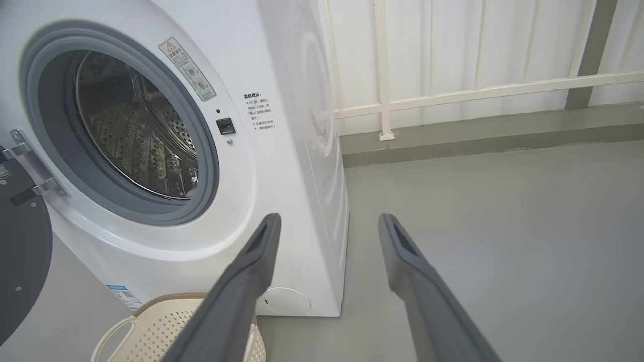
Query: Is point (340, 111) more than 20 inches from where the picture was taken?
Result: Yes
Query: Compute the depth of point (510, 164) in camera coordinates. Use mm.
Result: Looks like 898 millimeters.
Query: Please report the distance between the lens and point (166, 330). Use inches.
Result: I'd say 20.1 inches.
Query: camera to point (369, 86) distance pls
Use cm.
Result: Around 92.9 centimeters.
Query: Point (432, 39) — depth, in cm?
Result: The camera is 85.6 centimeters from point (432, 39).
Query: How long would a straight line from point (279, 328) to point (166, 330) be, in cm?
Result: Around 24.0 centimeters, point to point.
